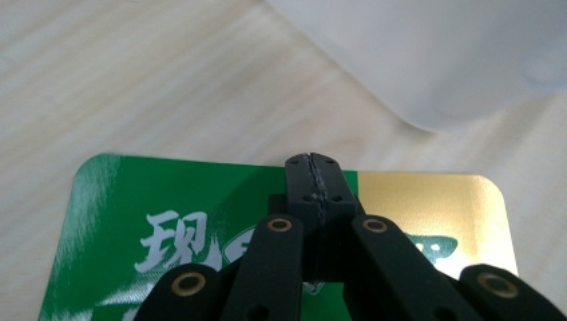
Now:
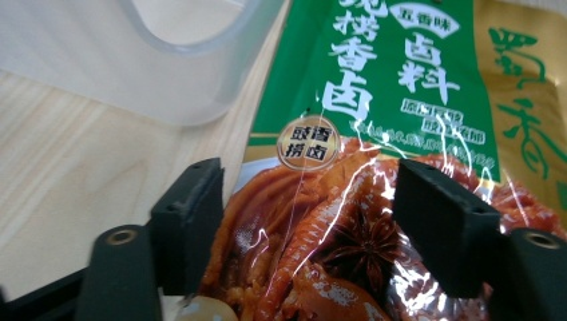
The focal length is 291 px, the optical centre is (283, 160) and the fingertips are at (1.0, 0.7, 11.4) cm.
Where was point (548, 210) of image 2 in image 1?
out of view
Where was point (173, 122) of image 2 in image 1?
[398, 112]
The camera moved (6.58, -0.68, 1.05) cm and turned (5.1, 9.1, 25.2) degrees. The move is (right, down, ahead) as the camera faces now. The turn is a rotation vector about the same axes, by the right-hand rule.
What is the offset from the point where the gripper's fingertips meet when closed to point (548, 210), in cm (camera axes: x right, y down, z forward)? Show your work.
In image 1: out of view, so can't triangulate
Depth by eye ≈ 12.0 cm
Right of the camera = (x - centre x) × depth / focal length = (548 - 283) × 12.0 / 291 = 10.9 cm
Down from the camera = (y - centre y) × depth / focal length = (210 - 160) × 12.0 / 291 = 2.1 cm
Offset = (right, down, depth) - fingertips = (10.9, 2.1, 12.0) - (1.0, 0.7, 11.4) = (9.9, 1.4, 0.6) cm
Between the fingers? no
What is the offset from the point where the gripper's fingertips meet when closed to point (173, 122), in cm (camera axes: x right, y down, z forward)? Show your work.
In image 1: (398, 112)
Lens distortion: small
Corrected for the turn = (398, 112) rotated by (-5.1, -9.1, -25.2) degrees = (324, 107)
Parallax in x = 324 - 173 = 151 px
Pixels from centre = 324 - 283 = 41 px
Depth = (focal length × move right - pixels from centre × move ahead) / parallax = (291 × 6.58 - 41 × 1.05) / 151 = (1914.78 - 43.05) / 151 = 1871.73 / 151 = 12.4 cm
Right of the camera = (x - centre x) × depth / focal length = (173 - 283) × 12.4 / 291 = -4.7 cm
Down from the camera = (y - centre y) × depth / focal length = (122 - 160) × 12.4 / 291 = -1.6 cm
Offset = (right, down, depth) - fingertips = (-4.7, -1.6, 12.4) - (1.0, 0.7, 11.4) = (-5.7, -2.3, 1.0) cm
Between the fingers? no
